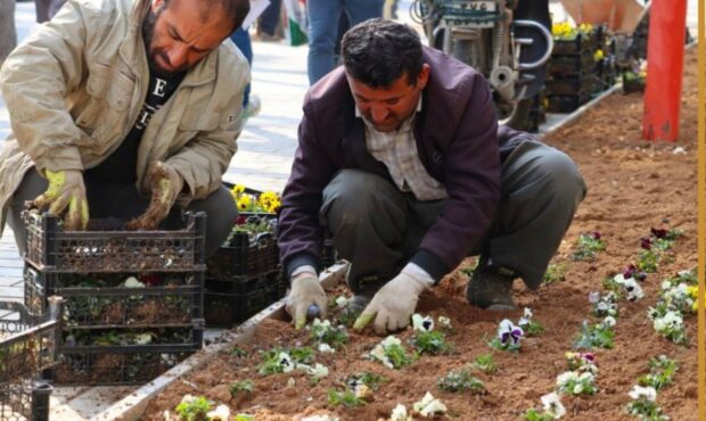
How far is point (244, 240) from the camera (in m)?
9.615
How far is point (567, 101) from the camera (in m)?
20.882
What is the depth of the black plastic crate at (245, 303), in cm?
958.2
